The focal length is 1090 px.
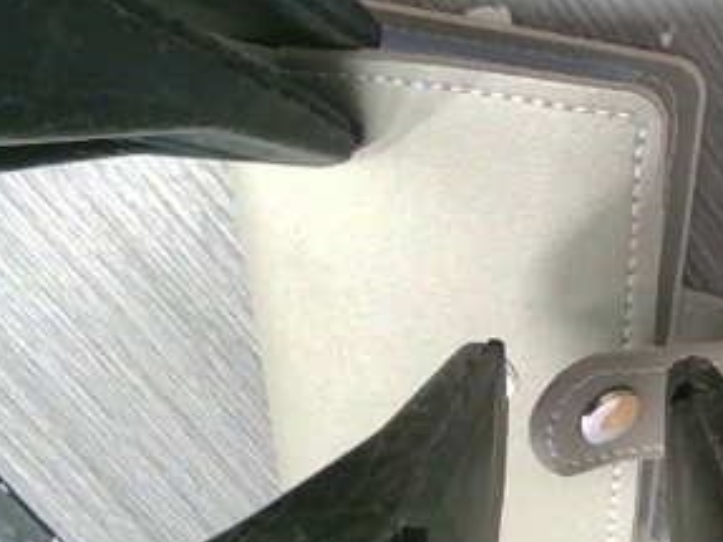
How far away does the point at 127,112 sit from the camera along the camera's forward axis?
11.5 cm

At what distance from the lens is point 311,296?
18.9 cm

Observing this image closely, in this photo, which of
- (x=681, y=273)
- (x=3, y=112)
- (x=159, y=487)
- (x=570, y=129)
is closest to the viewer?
(x=3, y=112)

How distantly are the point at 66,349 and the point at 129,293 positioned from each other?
0.029 meters

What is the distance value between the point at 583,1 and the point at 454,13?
2.1 cm

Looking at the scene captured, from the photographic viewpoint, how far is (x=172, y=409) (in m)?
0.253

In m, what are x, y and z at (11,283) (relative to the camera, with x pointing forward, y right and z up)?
(0.255, -0.073, -0.002)

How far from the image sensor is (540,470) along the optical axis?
0.180m

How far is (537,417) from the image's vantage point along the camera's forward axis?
155mm

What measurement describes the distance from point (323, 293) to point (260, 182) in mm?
21

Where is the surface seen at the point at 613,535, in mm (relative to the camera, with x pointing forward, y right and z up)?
(179, 42, -44)

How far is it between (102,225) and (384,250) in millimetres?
79

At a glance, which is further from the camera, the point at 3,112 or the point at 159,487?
the point at 159,487

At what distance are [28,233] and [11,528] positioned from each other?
0.338ft

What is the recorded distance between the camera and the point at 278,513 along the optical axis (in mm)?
91

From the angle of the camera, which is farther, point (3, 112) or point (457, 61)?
point (457, 61)

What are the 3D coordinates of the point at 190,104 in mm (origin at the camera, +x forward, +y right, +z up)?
(124, -18, 18)

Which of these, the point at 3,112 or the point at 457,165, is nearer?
the point at 3,112

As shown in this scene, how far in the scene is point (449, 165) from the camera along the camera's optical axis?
16.0 centimetres

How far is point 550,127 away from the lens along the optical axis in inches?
5.86

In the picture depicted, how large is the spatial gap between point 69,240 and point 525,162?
0.387ft

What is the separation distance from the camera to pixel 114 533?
0.954 feet

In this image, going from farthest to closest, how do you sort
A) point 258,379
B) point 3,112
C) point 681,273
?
point 258,379 → point 681,273 → point 3,112
